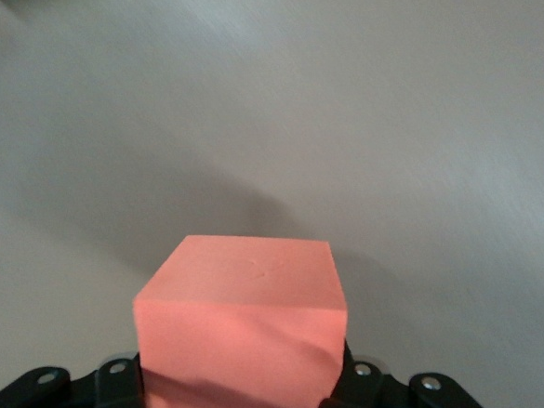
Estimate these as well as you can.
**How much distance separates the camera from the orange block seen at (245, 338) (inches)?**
4.1 inches

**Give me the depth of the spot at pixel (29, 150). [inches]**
8.5 inches

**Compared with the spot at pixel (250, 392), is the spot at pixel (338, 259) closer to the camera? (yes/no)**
No

